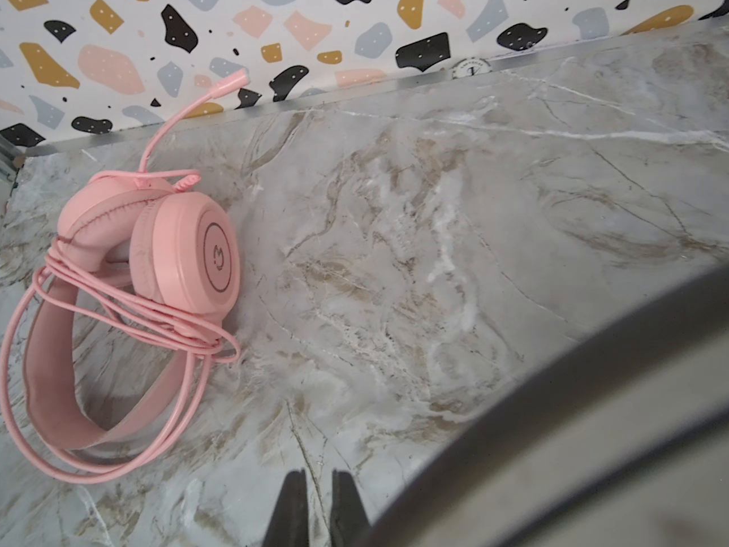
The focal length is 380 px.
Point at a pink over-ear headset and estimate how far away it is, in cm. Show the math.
Pixel: (183, 268)
Edge pixels: (57, 230), (228, 311)
Size in the image = √((228 - 57)² + (311 - 230)²) = 189 px
True size ≈ 14.0 cm
Distance = focal length × true size / size in the image = 380 × 14.0 / 189 = 28.1 cm
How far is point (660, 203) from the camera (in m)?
0.304
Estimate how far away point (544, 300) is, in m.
0.293
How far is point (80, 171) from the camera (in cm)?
43.8
